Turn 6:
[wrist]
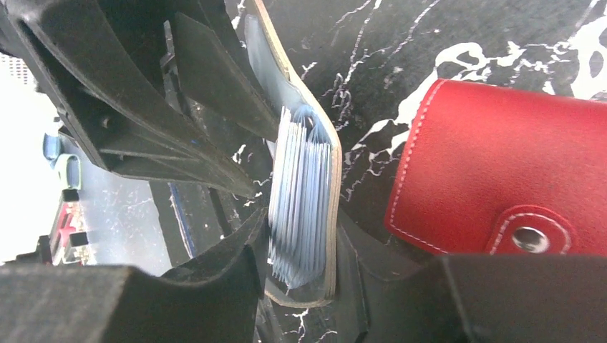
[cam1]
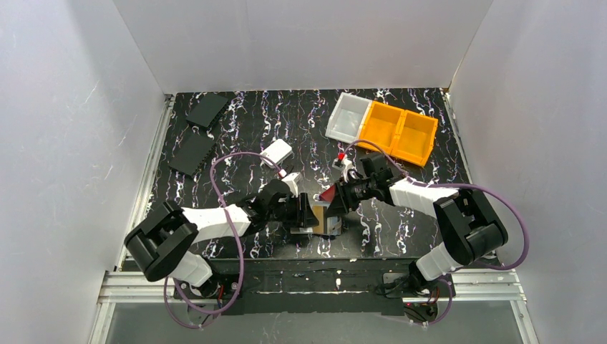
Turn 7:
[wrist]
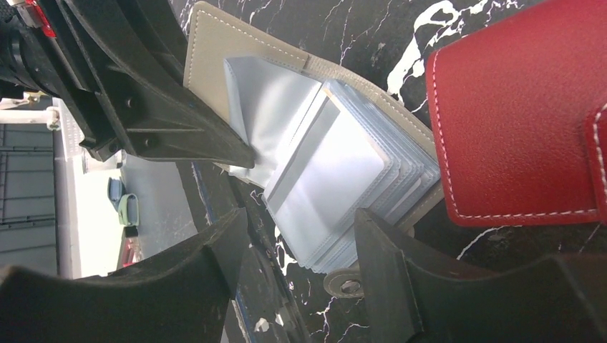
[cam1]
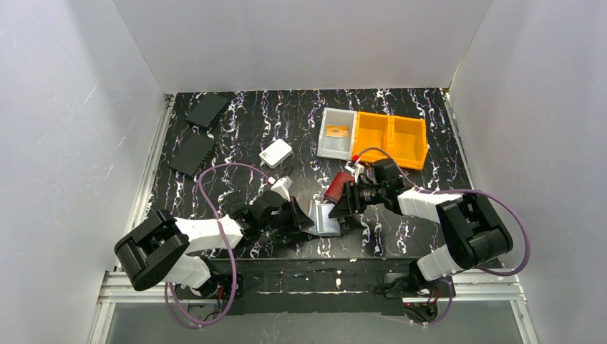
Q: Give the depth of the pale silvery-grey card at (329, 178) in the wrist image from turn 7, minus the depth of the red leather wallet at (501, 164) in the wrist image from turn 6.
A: 49 mm
